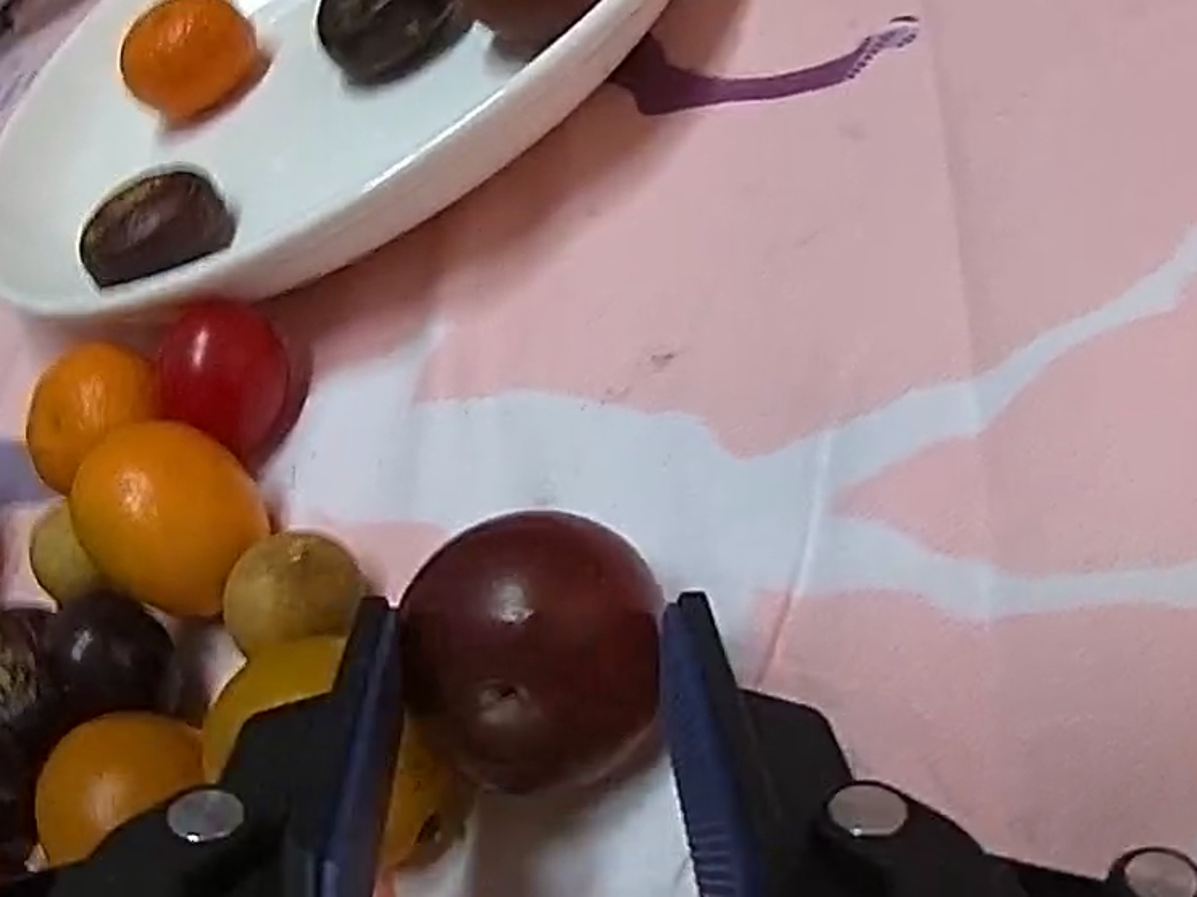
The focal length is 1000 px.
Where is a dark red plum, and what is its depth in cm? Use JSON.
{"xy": [531, 647], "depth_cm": 11.1}
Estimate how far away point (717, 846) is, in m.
0.082
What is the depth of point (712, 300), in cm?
17.7
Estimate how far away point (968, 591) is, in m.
0.125
